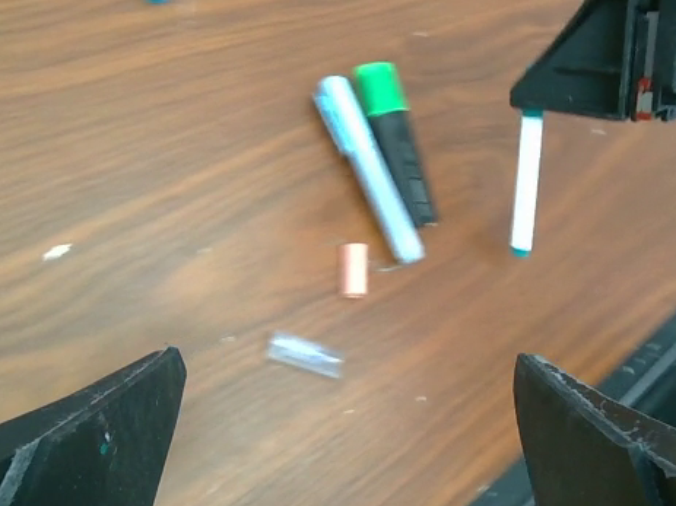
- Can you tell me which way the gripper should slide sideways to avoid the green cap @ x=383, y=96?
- left
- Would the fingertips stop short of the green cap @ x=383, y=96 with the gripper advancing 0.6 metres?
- no
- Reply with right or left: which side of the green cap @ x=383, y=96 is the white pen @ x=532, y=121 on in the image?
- right
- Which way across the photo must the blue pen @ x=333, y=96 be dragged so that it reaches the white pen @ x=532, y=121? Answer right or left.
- right
